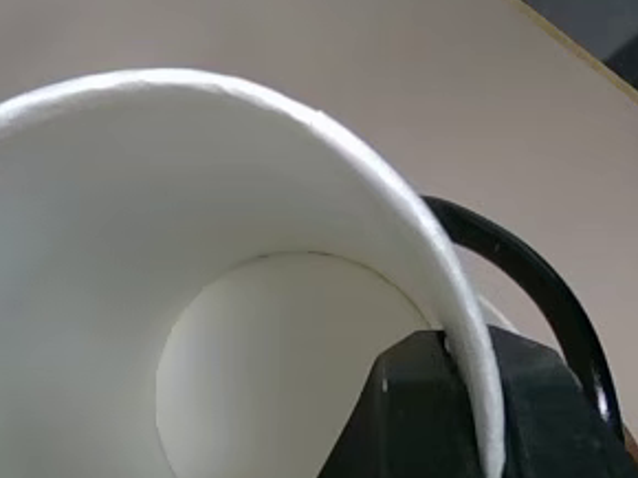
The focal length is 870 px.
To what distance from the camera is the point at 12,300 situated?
0.103 metres

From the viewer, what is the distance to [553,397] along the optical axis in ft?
0.230

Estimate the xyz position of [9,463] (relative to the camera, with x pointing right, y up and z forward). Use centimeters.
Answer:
(-4.0, -2.9, 11.1)

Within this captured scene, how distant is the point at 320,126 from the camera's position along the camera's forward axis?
69 millimetres

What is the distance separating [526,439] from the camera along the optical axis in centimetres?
6.6

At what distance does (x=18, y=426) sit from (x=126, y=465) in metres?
0.026

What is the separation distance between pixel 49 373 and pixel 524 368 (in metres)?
0.071

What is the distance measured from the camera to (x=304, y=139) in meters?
0.072

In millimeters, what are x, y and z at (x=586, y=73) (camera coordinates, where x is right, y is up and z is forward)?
(89, 55, 288)

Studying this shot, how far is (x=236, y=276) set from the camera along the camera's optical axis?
0.453 ft

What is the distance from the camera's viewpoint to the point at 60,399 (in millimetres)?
122

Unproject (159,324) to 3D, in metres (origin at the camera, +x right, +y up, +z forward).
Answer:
(-0.025, -0.014, 0.138)

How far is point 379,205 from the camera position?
0.076 m

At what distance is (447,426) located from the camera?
0.222 ft
